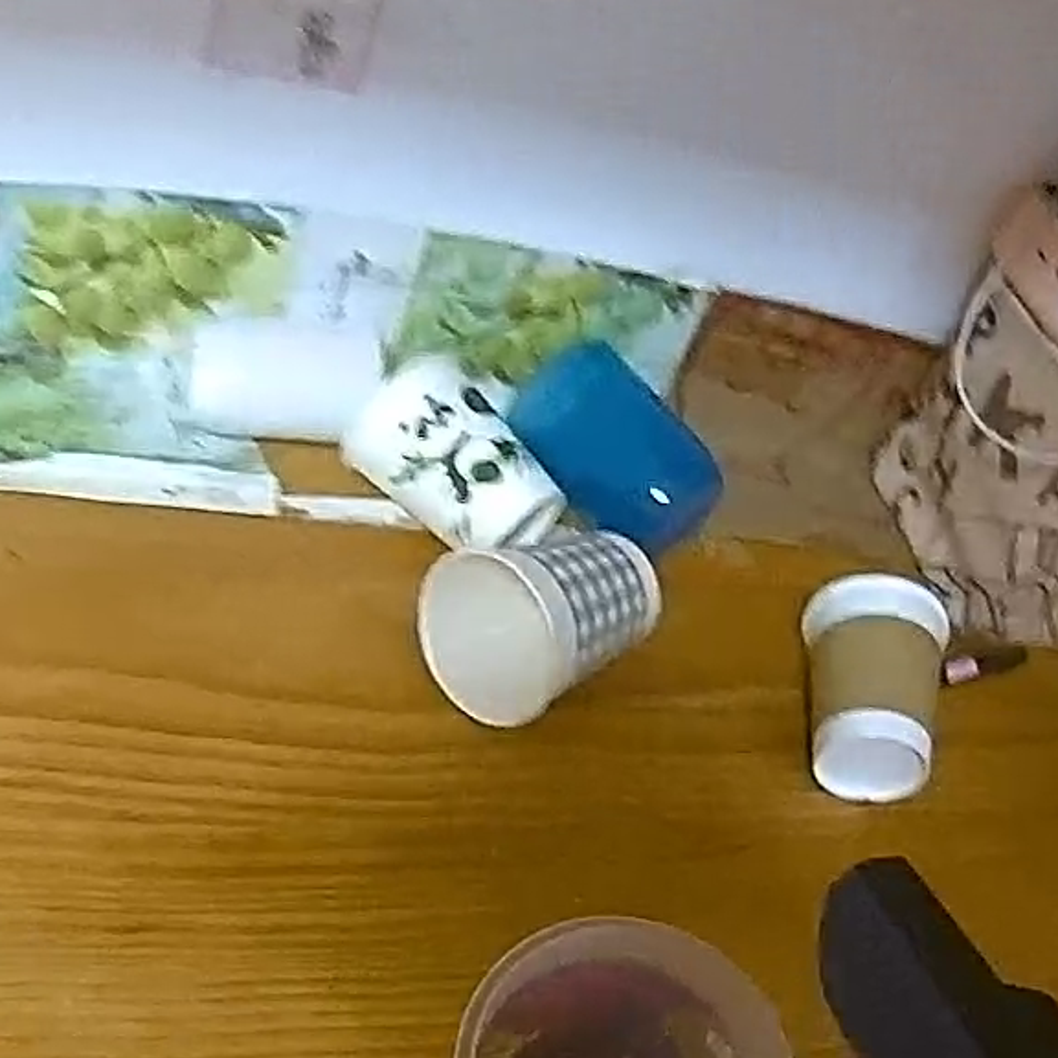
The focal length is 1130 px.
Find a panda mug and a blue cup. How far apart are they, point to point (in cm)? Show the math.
Panda mug: at (454, 452), depth: about 48.8 cm
Blue cup: at (619, 443), depth: about 52.7 cm
Offset across the image: about 8.2 cm
Depth offset = 52.7 - 48.8 = 3.9 cm
Straight-line distance = sqrt(offset across the image^2 + depth offset^2) = sqrt(8.2^2 + 3.9^2) = 9.1 cm
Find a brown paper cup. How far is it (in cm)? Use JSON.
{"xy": [871, 682], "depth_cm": 45.0}
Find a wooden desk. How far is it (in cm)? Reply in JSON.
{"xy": [4, 801], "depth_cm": 38.1}
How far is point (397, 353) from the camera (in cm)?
57.2
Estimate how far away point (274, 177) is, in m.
0.497
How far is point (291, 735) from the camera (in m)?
0.432
